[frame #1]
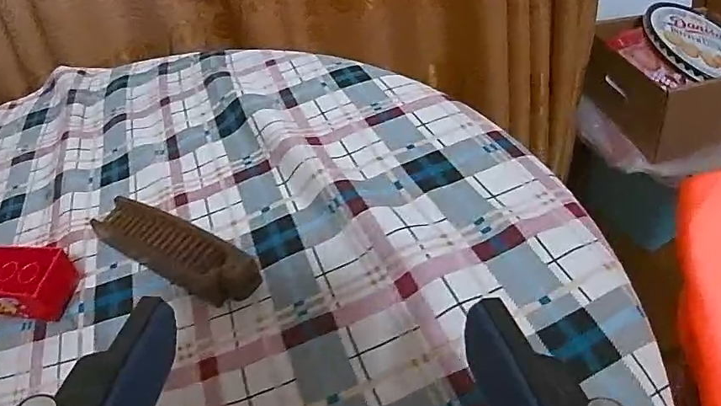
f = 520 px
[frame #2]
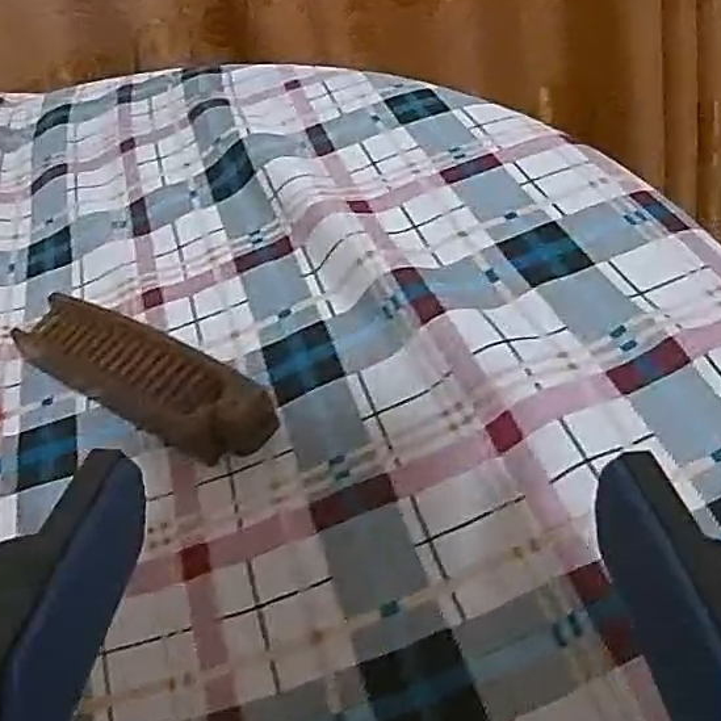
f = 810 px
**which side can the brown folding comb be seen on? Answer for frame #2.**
left

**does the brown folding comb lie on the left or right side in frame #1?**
left

